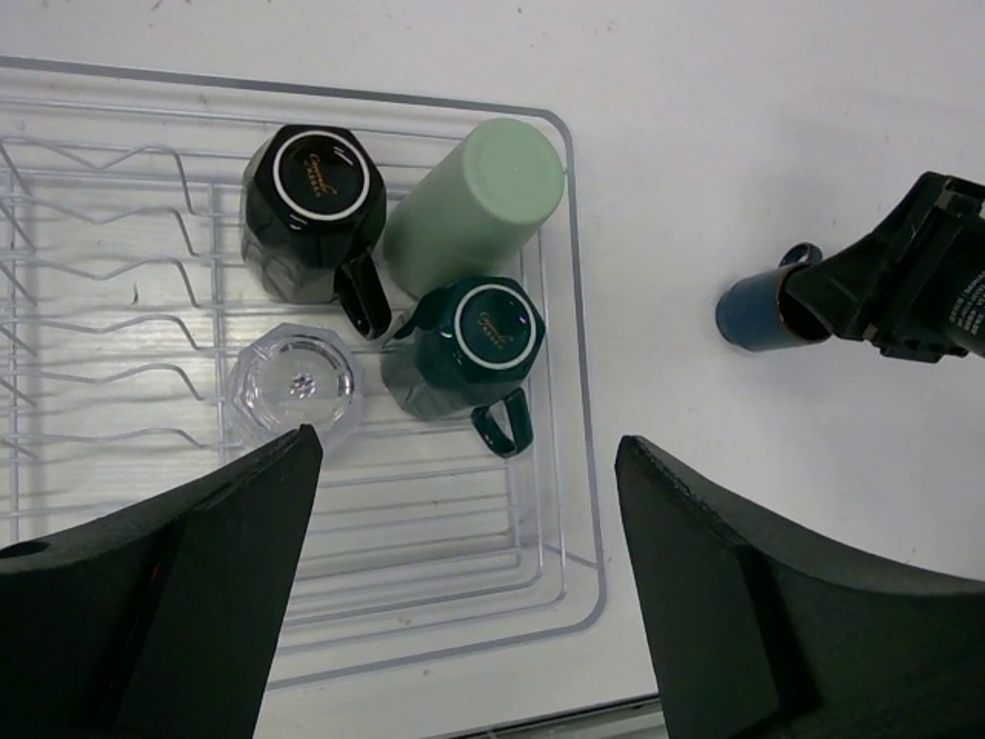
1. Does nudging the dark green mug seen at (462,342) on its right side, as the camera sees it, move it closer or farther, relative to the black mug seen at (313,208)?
closer
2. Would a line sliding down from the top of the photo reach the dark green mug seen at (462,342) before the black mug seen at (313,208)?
no
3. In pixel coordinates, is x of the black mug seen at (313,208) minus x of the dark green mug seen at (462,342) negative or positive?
negative
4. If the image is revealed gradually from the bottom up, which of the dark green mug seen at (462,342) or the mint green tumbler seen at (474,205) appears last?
the mint green tumbler
